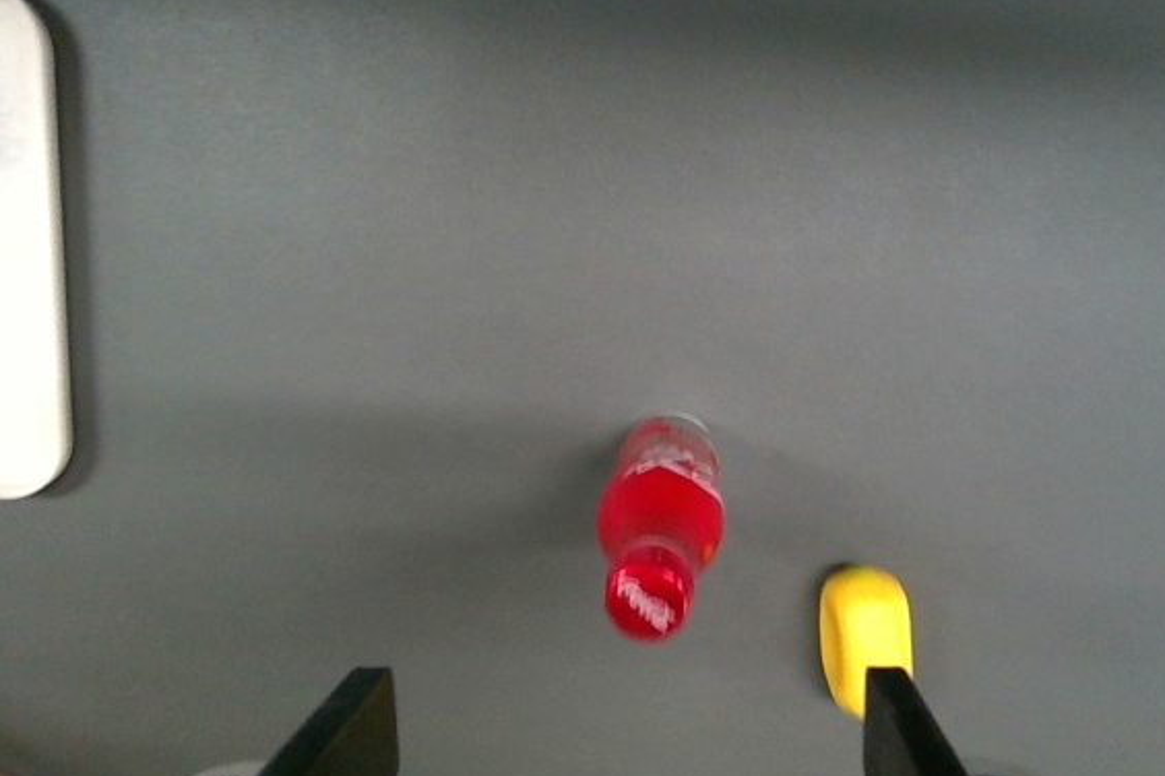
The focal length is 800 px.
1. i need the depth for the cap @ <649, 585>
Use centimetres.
24.8
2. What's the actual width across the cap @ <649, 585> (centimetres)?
2.7
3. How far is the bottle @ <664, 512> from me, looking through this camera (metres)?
0.285
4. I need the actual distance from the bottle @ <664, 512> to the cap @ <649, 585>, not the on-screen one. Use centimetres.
4.1
